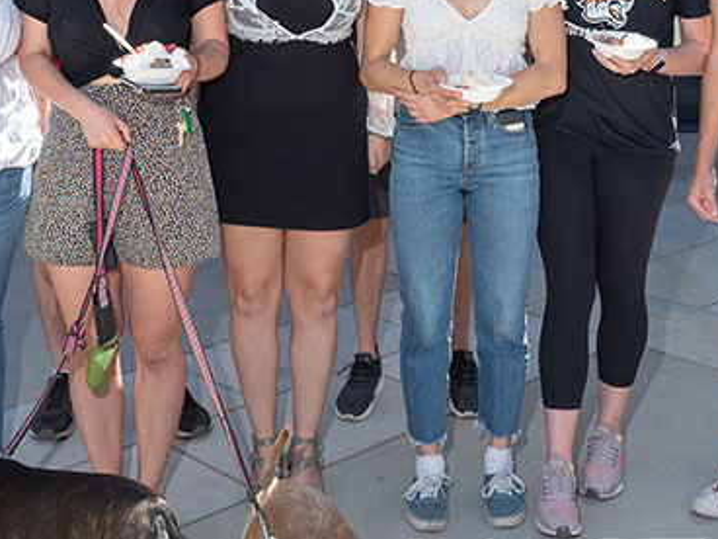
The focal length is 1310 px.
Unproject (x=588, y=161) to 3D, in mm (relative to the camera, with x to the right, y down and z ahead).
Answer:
(666, -315, 3787)

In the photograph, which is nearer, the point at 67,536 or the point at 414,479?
the point at 67,536

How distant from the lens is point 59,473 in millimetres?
3113

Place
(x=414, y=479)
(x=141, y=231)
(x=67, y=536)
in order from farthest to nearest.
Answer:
(x=414, y=479)
(x=141, y=231)
(x=67, y=536)

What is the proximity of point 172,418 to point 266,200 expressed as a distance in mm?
682

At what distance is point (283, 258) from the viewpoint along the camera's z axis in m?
3.93

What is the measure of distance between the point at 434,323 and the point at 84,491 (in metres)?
1.25

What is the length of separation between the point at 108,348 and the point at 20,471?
432 millimetres

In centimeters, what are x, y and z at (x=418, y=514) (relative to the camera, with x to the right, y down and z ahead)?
(18, 72, 389)

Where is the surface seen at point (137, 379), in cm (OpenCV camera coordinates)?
(-63, 31, 374)

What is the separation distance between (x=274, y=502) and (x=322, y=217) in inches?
35.2

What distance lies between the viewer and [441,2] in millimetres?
3608

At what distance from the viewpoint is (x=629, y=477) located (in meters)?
4.22

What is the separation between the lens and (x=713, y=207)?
397 centimetres

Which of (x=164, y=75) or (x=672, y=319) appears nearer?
(x=164, y=75)

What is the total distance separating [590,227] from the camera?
3.81 metres

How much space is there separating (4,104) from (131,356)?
1.96 metres

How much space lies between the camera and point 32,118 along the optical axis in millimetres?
3692

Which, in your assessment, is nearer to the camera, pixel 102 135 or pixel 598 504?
pixel 102 135

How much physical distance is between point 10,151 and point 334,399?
184cm

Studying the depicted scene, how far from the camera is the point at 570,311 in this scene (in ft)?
12.7

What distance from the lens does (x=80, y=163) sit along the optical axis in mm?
3487

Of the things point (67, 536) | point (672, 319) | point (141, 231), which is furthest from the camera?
point (672, 319)
